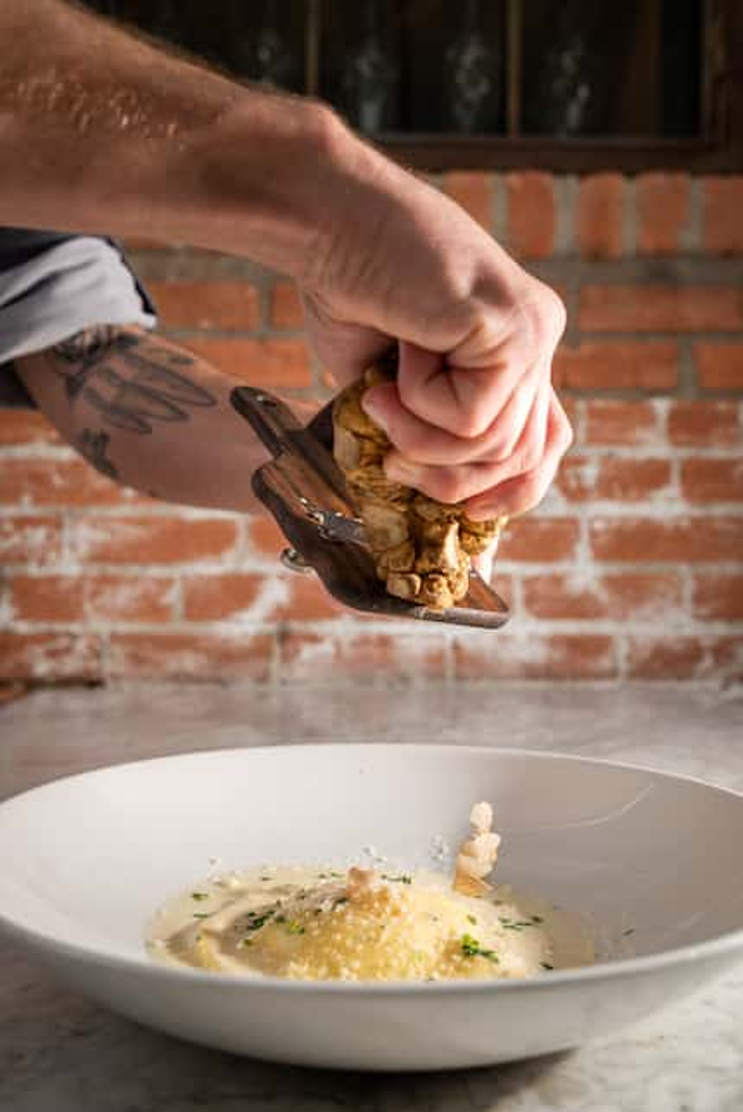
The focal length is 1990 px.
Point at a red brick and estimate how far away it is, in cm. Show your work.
Position in the image: (154, 539)
Edge pixels: (75, 541), (237, 537)
Size in the image = sqrt((237 - 75)^2 + (541 - 537)^2) = 162 px
Physical size: about 19.5 cm
Depth = focal length * physical size / size in the image = 1990 * 19.5 / 162 = 239.5 cm
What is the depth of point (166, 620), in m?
2.404
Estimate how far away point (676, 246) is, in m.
2.353
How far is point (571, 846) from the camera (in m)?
1.304
